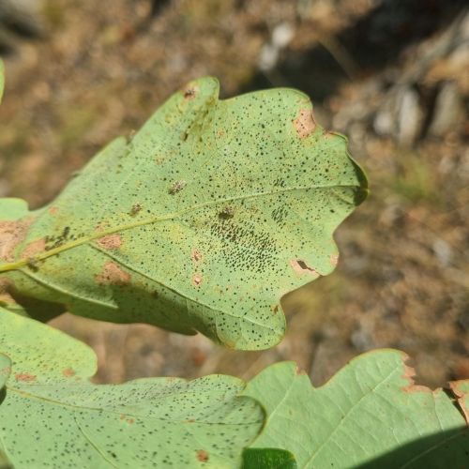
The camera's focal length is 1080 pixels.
### From where this photo was taken, how far away is the small rock at (x=409, y=116) in millimetres? Just the number.
686

### Along the viewing direction, how far away is the brown necrotic patch at (x=113, y=275) in millimetres? Just the number.
236

